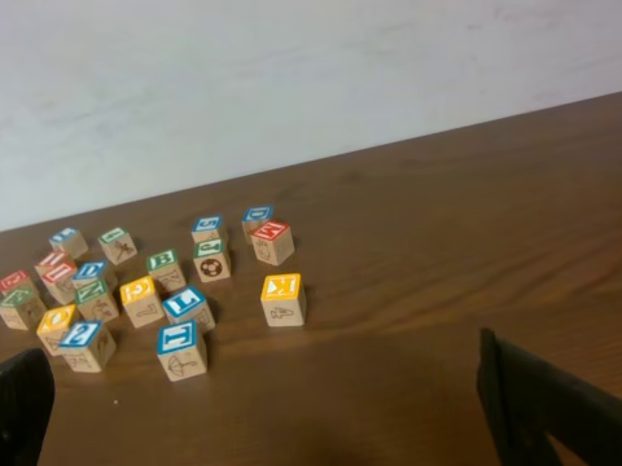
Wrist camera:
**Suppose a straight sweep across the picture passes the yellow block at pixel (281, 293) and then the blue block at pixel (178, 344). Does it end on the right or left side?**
left

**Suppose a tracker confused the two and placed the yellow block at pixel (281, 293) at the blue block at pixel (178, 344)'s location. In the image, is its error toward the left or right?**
left

